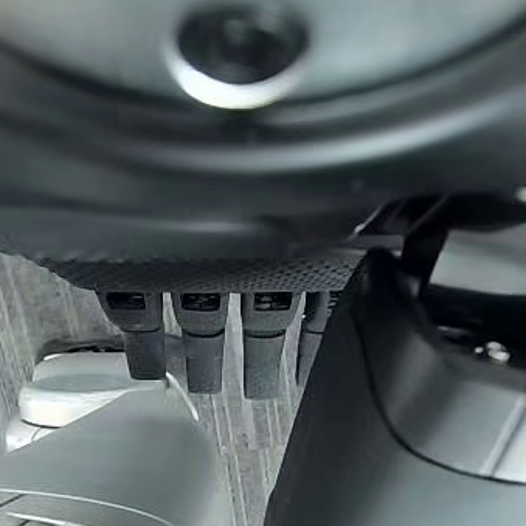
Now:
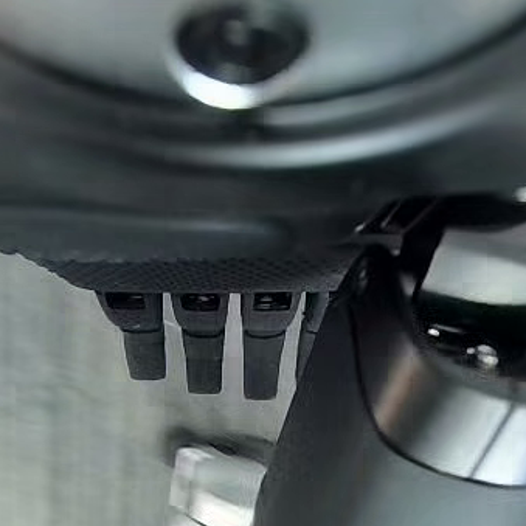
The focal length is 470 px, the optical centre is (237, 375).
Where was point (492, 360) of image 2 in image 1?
on the gripper
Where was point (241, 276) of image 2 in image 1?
on the gripper
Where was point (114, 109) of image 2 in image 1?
on the gripper
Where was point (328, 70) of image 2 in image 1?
on the gripper
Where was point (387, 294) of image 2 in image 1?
on the gripper
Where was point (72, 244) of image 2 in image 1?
on the gripper
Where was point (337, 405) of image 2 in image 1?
on the gripper
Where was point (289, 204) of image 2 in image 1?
on the gripper
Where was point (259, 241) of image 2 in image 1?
on the gripper
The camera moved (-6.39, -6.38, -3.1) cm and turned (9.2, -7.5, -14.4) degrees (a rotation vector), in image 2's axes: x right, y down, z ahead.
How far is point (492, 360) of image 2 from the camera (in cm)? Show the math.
Same point in image 1: it moves with the camera, so can't triangulate
Depth ≈ 5.4 cm
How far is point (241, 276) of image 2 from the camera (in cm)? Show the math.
Same point in image 1: it moves with the camera, so can't triangulate
Depth ≈ 9.4 cm
